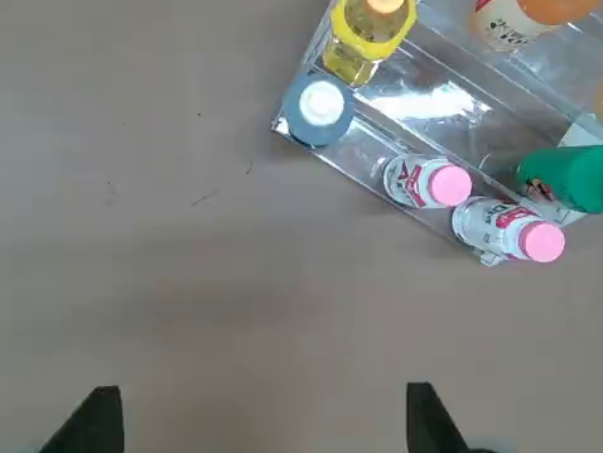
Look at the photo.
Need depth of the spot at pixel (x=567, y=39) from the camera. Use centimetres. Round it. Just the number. 46
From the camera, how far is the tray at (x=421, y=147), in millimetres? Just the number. 595
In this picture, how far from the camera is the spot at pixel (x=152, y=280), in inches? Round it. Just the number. 27
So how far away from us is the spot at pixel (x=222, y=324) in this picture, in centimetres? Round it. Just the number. 69
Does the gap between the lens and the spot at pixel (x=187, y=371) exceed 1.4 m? No
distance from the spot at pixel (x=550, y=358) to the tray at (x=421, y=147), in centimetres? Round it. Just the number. 37
